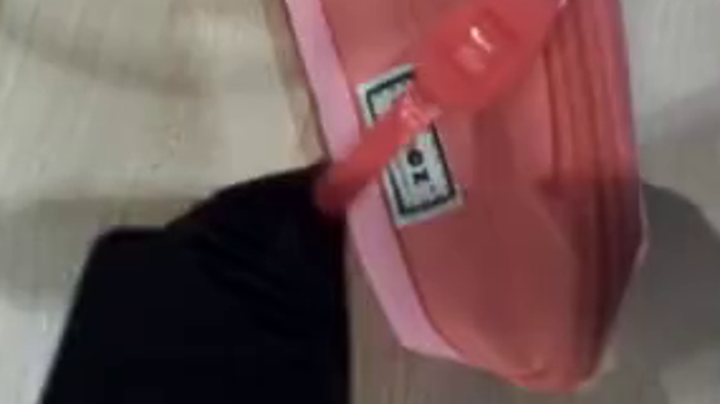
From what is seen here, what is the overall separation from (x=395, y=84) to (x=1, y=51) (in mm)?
113

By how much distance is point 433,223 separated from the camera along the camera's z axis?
0.219m

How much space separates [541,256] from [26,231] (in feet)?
0.449

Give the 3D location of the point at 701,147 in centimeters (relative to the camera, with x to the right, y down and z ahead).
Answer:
(10.2, -1.6, 27.7)

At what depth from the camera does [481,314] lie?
0.712ft

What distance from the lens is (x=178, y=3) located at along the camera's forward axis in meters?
0.260

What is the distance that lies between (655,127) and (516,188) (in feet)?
0.346

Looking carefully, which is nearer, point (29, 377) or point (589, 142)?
point (589, 142)

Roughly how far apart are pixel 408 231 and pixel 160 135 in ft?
0.255

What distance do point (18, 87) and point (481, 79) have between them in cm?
13.7

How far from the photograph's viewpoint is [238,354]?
0.141m

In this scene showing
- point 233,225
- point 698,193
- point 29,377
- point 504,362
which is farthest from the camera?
point 698,193

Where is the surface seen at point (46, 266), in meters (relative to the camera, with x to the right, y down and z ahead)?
(-0.084, 0.017, 0.247)

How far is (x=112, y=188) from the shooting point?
25.2 cm

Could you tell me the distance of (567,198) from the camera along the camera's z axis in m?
0.192

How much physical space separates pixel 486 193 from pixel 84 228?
11.3cm

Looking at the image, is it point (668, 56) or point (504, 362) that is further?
point (668, 56)

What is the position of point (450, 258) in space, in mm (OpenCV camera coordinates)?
(21, 13, 218)

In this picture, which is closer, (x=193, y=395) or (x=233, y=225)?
(x=193, y=395)

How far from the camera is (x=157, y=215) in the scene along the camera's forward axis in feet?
0.831

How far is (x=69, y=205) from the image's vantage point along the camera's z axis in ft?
0.818

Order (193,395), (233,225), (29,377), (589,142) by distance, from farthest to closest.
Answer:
1. (29,377)
2. (589,142)
3. (233,225)
4. (193,395)

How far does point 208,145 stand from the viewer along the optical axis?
257 mm
